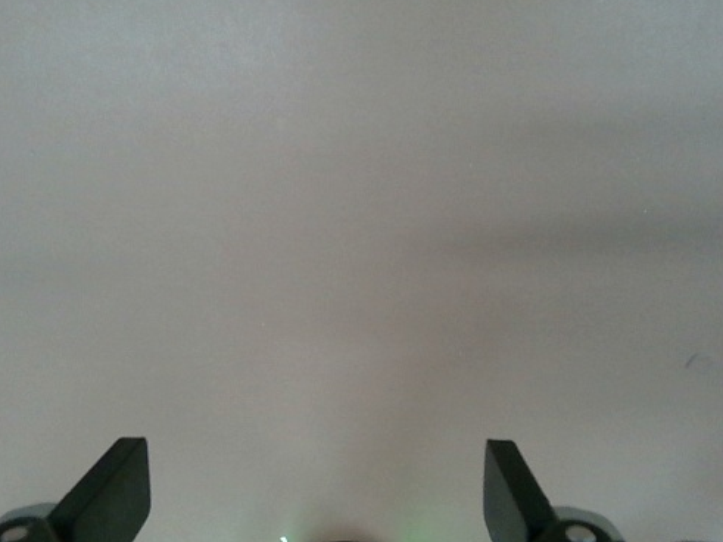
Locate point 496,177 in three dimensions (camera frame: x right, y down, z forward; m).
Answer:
(0.132, -0.091, 0.557)

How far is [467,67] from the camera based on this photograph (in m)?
0.525

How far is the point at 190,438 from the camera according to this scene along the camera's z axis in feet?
2.200

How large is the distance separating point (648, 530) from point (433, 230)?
45.8cm

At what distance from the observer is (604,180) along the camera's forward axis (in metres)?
0.555

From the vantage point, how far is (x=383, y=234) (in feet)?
1.900

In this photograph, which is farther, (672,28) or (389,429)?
(389,429)

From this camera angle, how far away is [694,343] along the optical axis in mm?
608

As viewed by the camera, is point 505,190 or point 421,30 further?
point 505,190

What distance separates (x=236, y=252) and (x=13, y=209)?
23.9 centimetres

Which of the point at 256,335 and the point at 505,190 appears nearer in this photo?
the point at 505,190

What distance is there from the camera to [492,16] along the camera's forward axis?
0.511m

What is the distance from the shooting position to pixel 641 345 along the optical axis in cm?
61.1

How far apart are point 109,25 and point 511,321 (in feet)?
1.621

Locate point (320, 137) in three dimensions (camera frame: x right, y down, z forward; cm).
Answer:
(-4.0, -12.9, 55.0)

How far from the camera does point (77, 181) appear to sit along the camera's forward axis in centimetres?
57.5

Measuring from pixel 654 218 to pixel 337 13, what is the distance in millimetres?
365

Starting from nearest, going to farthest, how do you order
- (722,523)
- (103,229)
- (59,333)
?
(103,229) < (59,333) < (722,523)

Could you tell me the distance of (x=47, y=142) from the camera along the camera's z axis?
56.3 centimetres

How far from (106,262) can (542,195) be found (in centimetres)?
45.6

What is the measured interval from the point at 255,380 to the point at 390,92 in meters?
0.344

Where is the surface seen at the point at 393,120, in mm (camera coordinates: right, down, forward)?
(31, -144, 542)

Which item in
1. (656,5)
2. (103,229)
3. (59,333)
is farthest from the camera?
(59,333)
